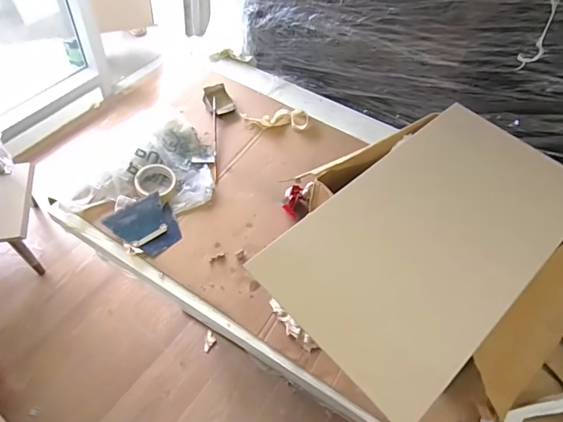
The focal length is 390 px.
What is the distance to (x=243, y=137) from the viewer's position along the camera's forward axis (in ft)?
3.470

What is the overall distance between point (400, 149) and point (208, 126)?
521 mm

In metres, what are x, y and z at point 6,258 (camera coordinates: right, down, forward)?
(-1.070, 0.185, 1.442)

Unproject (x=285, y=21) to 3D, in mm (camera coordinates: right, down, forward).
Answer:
(10, -533, 1117)

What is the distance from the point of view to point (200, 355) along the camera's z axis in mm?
1428

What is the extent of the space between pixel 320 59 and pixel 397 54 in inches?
8.98

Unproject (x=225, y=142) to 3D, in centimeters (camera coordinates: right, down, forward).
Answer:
(-15.0, -18.4, 104.4)

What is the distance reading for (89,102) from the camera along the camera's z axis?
2101 millimetres

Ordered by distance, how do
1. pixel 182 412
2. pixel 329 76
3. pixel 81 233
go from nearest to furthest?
1. pixel 81 233
2. pixel 329 76
3. pixel 182 412

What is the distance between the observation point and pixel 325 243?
687 mm

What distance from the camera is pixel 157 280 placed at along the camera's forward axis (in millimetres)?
807

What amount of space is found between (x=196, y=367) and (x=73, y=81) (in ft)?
5.325

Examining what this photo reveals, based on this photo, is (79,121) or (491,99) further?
(79,121)

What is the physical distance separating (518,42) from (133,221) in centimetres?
88.7

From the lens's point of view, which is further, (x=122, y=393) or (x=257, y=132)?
(x=122, y=393)

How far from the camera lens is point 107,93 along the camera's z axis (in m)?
2.219

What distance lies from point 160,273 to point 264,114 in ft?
1.775

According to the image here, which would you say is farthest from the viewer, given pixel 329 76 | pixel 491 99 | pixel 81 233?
pixel 329 76

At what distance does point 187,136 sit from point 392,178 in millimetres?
527

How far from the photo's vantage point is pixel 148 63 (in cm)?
255.4

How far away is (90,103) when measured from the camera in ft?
6.909

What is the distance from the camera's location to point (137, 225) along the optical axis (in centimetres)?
84.9

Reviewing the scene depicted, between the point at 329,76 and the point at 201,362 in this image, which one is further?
the point at 201,362
